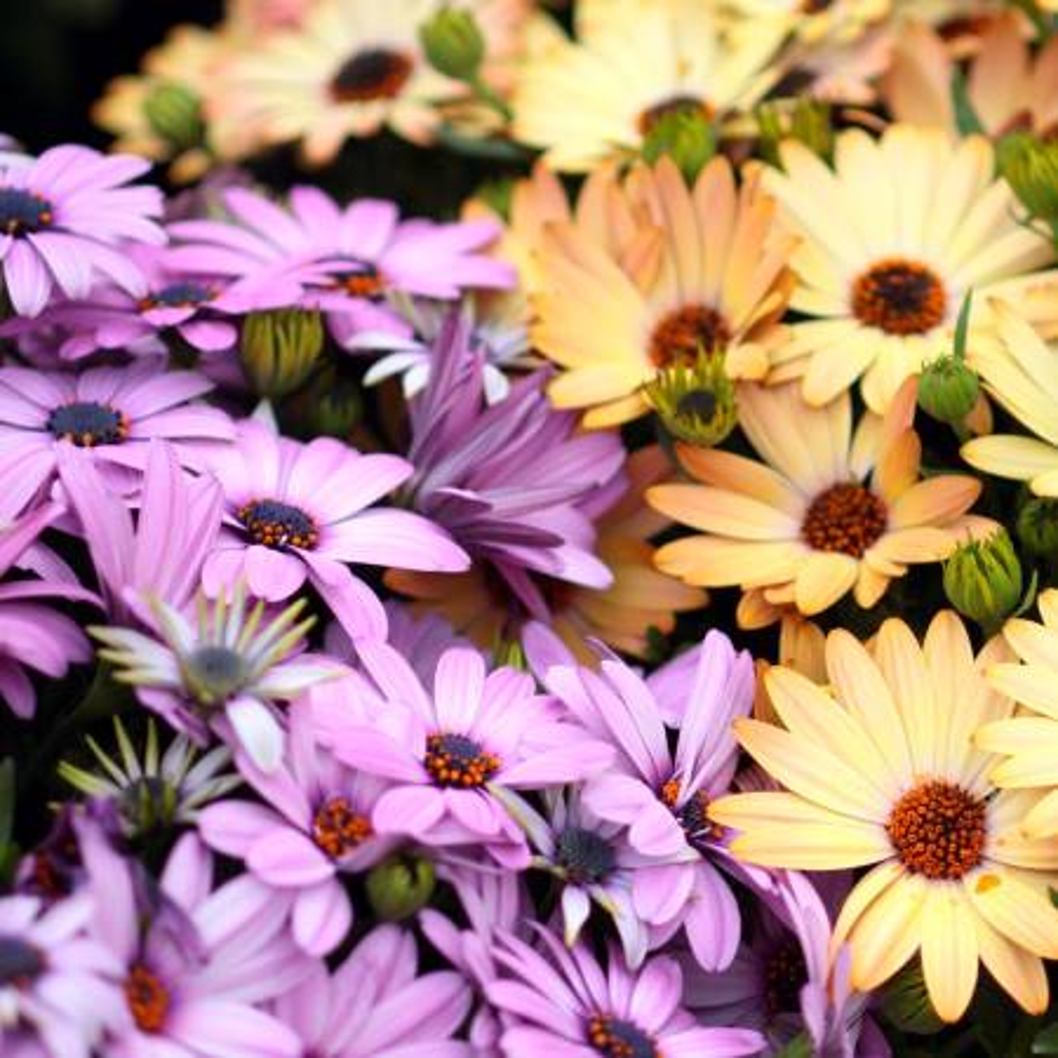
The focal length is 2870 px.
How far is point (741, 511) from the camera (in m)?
0.475
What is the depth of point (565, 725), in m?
0.427
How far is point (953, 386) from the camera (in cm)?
45.6
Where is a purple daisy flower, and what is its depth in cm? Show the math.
Location: (342, 255)
Endpoints: (172, 233), (513, 276)
Size in the image = √((513 - 172)² + (276 - 233)²) = 344 px
Physical size ≈ 6.3 cm
Depth = focal length × physical size / size in the image = 2870 × 6.3 / 344 = 52.6 cm
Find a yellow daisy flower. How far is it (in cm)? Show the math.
Location: (812, 506)
Endpoints: (657, 509), (979, 487)
Size in the image = √((979 - 657)² + (509 - 487)²) = 323 px
Physical size ≈ 5.3 cm
Depth = focal length × physical size / size in the image = 2870 × 5.3 / 323 = 47.1 cm
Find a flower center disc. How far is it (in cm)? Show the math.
Location: (939, 831)
Endpoints: (913, 788), (962, 875)
Size in the image = √((962 - 913)² + (875 - 788)²) = 100 px
Physical size ≈ 1.5 cm
Depth = focal length × physical size / size in the image = 2870 × 1.5 / 100 = 43.0 cm
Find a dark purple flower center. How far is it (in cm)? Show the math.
Location: (88, 424)
Endpoints: (48, 419), (128, 429)
Size in the image = √((128 - 48)² + (429 - 419)²) = 81 px
Physical size ≈ 1.3 cm
Depth = focal length × physical size / size in the image = 2870 × 1.3 / 81 = 46.1 cm
